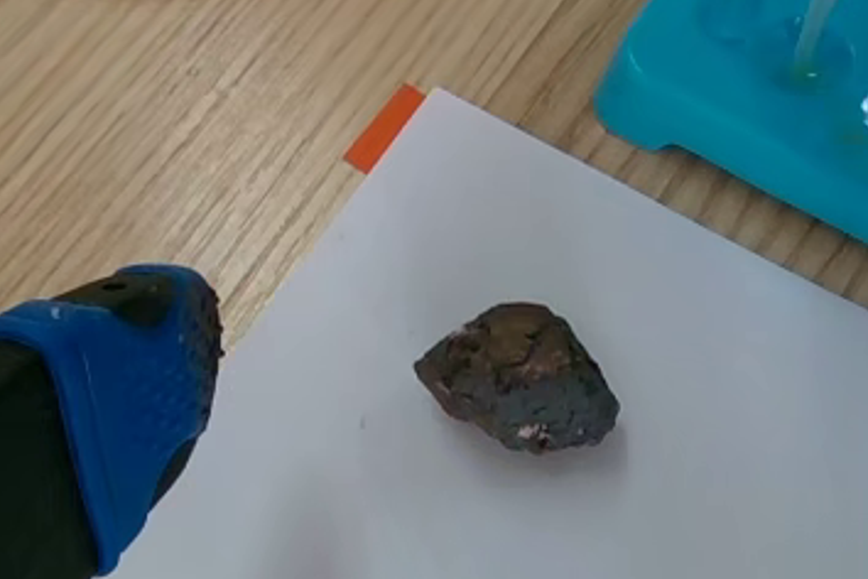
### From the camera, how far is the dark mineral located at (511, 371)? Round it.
5 inches.

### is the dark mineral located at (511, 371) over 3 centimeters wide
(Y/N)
N.

